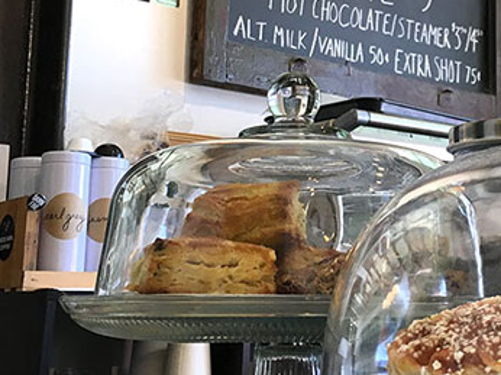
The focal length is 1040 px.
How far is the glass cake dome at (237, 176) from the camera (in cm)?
93.1
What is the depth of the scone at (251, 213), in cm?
90.7
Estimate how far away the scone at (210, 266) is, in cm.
85.6
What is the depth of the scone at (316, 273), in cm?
86.6
